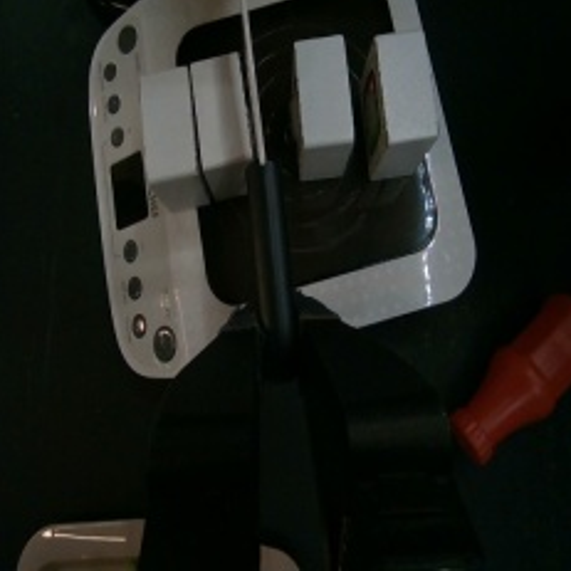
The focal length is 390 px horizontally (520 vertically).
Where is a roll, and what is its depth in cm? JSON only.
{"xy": [317, 117], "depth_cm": 16.3}
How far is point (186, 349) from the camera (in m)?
0.20
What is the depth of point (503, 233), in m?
0.22
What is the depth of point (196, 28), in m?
0.21
